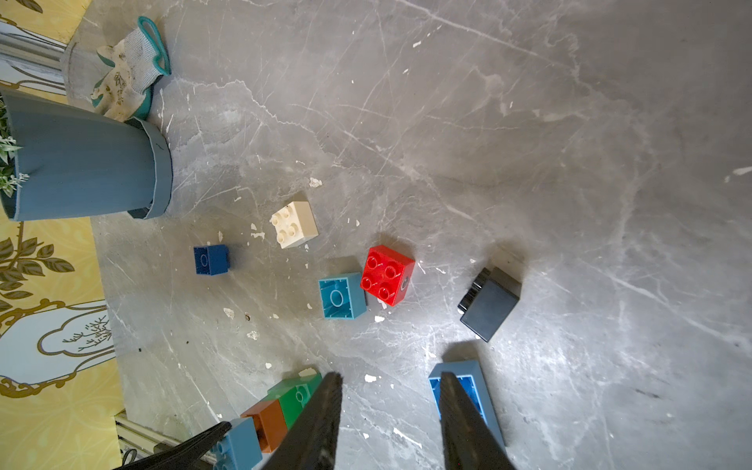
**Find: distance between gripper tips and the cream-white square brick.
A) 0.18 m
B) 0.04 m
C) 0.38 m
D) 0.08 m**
A

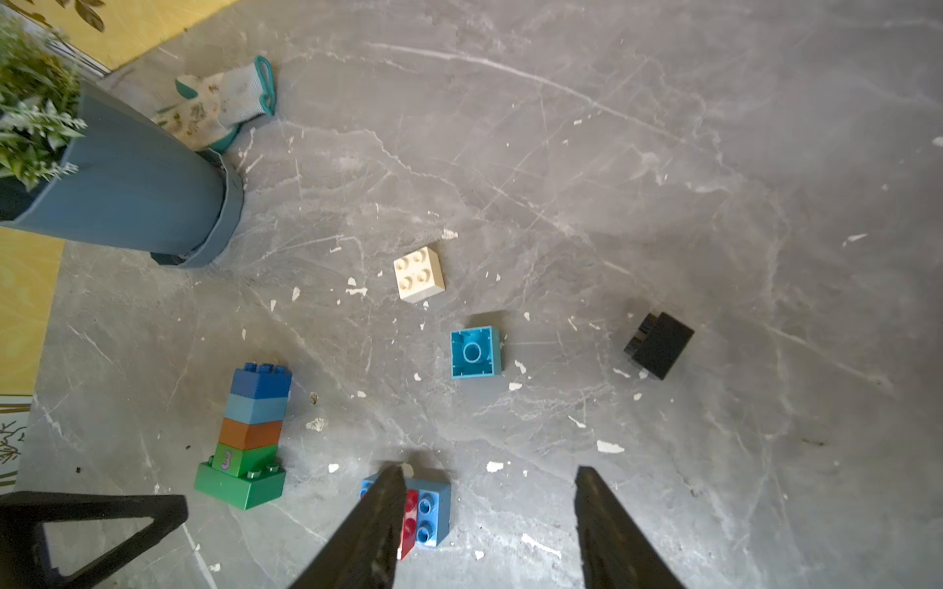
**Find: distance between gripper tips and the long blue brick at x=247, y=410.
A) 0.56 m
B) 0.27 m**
B

